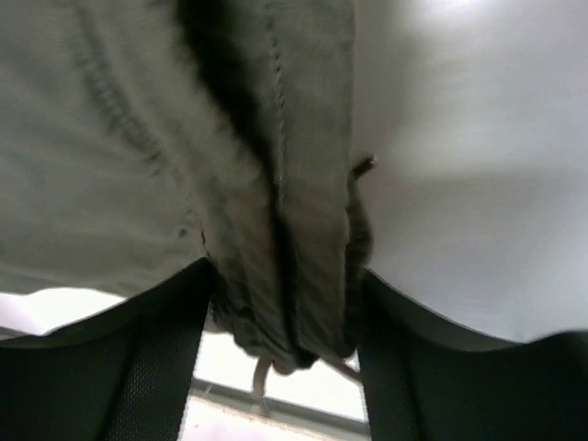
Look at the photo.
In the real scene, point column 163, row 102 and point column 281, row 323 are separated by 8 centimetres, point to point.
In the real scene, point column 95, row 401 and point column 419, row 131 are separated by 10 centimetres, point to point.
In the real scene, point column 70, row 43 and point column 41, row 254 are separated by 15 centimetres, point to point.
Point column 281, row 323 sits 12 centimetres from the camera.
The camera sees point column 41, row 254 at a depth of 21 centimetres.
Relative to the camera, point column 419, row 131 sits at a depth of 10 centimetres.
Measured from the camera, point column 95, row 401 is 6 centimetres away.
